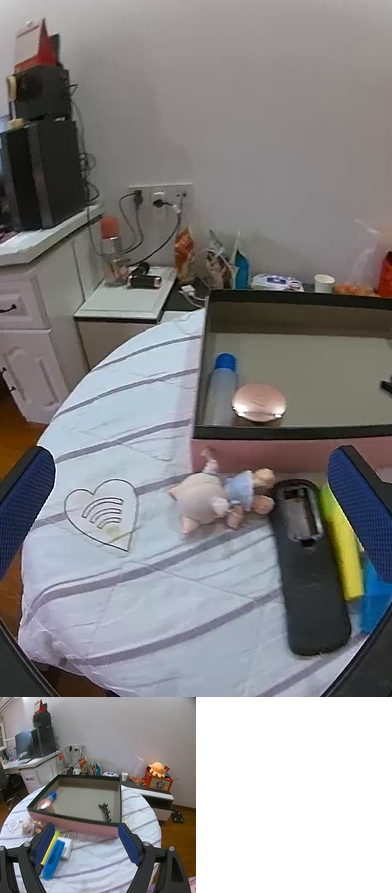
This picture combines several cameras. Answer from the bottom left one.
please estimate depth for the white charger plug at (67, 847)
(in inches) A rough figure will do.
Around 8in

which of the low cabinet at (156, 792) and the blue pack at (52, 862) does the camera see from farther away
The low cabinet

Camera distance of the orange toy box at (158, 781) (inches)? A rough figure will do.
Around 37in

